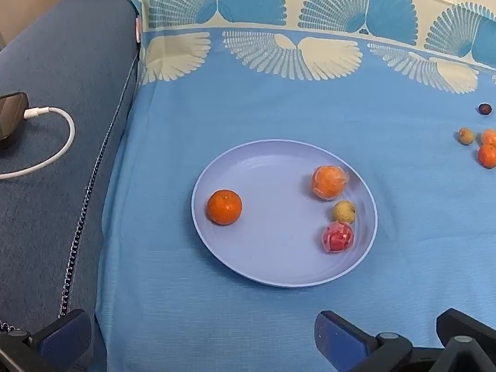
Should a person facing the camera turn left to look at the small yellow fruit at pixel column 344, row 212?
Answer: yes
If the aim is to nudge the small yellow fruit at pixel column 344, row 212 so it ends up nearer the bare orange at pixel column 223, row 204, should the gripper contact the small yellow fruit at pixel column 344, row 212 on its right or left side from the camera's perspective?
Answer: right
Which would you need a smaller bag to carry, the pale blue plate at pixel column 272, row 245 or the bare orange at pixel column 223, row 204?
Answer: the bare orange
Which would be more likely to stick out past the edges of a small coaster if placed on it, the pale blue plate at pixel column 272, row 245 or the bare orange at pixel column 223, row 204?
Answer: the pale blue plate
